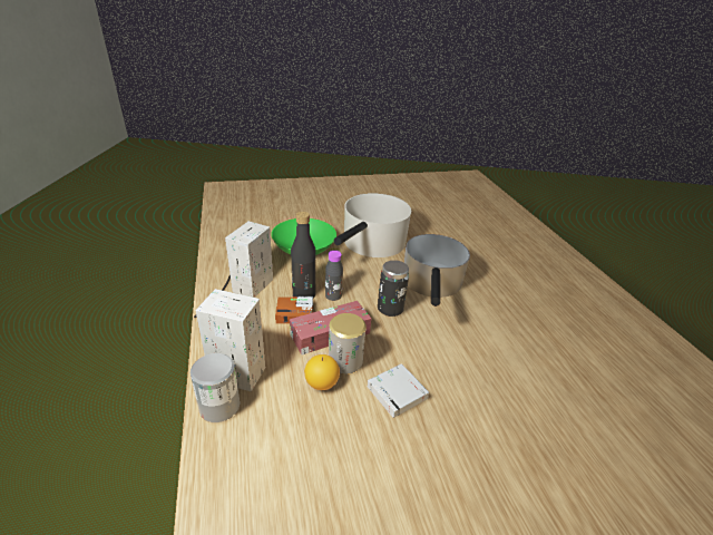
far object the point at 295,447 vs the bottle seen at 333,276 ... the bottle seen at 333,276
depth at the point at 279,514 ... 66cm
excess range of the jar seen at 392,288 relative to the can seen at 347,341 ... 16cm
